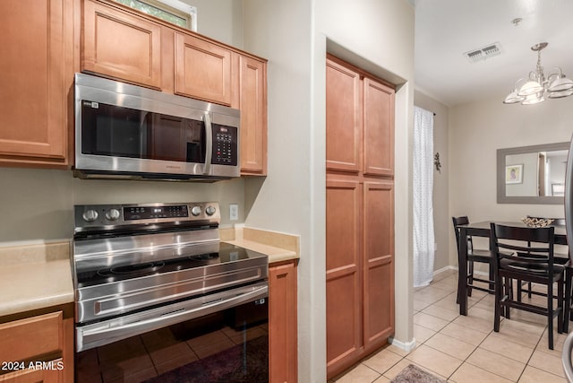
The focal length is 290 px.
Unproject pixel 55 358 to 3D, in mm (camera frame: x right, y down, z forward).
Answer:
(-829, 599, 1042)

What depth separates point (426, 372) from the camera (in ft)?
6.67

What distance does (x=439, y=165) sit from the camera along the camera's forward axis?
4.55 metres

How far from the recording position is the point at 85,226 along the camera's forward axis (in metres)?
1.48

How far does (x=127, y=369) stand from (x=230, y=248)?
0.84 meters

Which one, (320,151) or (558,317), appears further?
(558,317)

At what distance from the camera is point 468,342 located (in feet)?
8.13

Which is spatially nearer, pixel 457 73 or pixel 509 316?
pixel 509 316

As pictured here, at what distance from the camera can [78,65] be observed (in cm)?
136

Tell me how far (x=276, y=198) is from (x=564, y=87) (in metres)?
2.84

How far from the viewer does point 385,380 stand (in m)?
1.95

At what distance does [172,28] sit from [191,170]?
0.79 meters

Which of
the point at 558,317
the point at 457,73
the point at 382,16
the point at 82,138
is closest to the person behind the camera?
the point at 82,138

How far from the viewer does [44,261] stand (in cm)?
148

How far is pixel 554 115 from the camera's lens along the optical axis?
3875mm

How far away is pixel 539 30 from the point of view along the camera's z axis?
105 inches

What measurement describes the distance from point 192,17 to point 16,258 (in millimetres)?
1755

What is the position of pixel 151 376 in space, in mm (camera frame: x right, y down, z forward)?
(-549, 751, 1181)

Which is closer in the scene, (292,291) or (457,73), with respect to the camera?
(292,291)

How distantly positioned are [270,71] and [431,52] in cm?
218

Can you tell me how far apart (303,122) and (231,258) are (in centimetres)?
88

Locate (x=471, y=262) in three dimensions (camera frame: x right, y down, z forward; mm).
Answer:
(2163, 828, 3391)

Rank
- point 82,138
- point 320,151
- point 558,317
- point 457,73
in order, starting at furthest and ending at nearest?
point 457,73 > point 558,317 > point 320,151 > point 82,138
